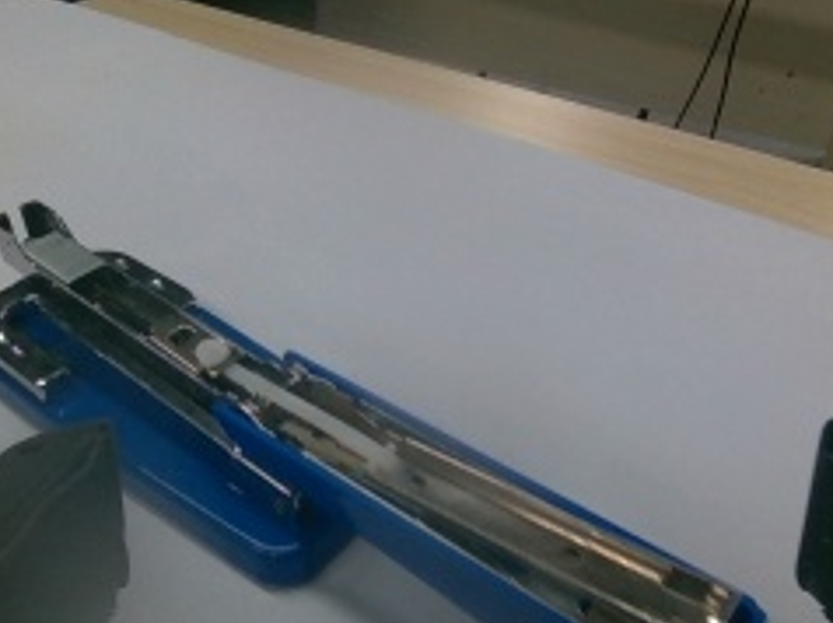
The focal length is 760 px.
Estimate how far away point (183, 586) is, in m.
0.170
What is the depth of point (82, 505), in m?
0.079
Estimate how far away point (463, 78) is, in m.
0.433
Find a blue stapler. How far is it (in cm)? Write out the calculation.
Pixel: (274, 456)
Opposite edges: (291, 584), (391, 403)
Span in pixels = sqrt((391 - 291)^2 + (584 - 403)^2) = 207 px
True span ≈ 4.6 cm
Depth = focal length * true span / span in pixels = 760 * 4.6 / 207 = 16.9 cm
